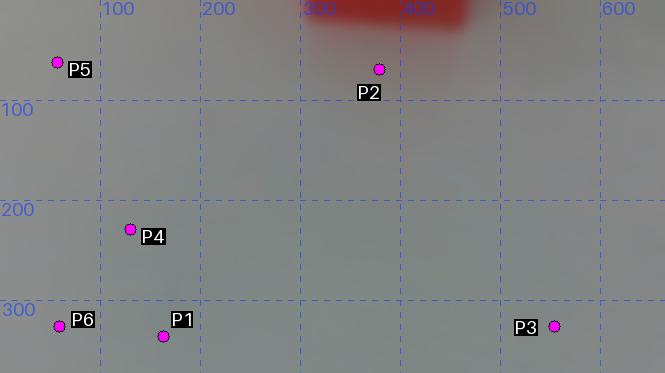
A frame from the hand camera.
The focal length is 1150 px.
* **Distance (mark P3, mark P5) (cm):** 17.7
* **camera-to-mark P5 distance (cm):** 37.3
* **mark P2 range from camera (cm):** 37.1
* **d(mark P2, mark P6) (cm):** 12.8
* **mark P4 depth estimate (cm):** 34.9
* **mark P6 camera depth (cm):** 33.7
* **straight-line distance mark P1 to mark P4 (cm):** 3.6
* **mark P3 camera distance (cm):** 33.7
